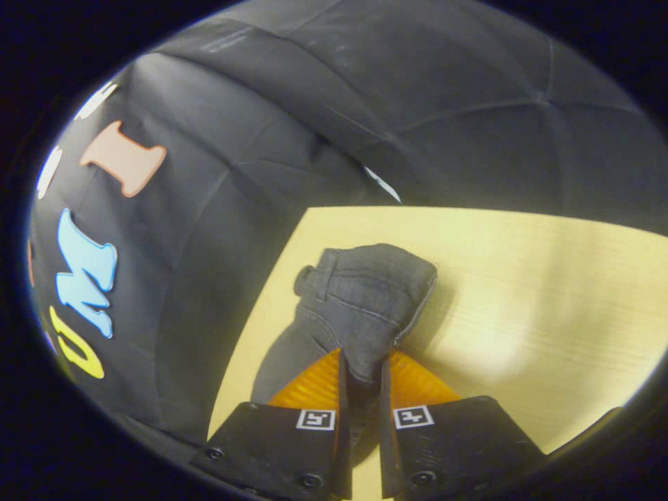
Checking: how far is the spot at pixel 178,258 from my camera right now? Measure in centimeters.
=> 48.5
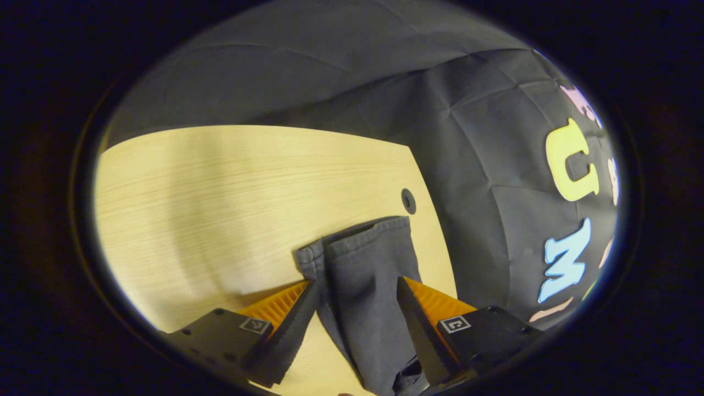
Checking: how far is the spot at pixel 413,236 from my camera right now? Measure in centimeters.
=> 33.3
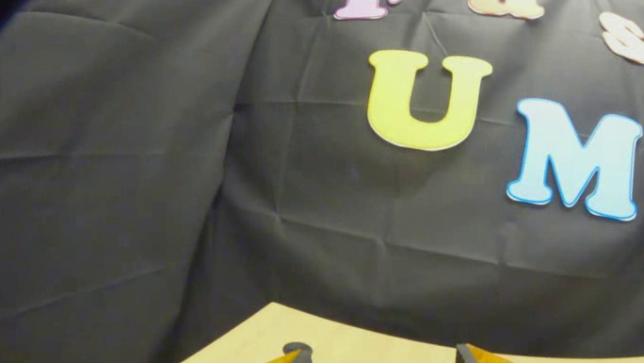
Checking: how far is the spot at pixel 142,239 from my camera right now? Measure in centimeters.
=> 100.3
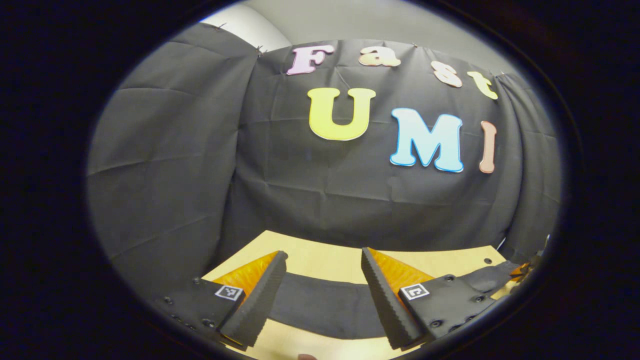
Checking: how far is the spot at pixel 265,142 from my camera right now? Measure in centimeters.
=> 100.4
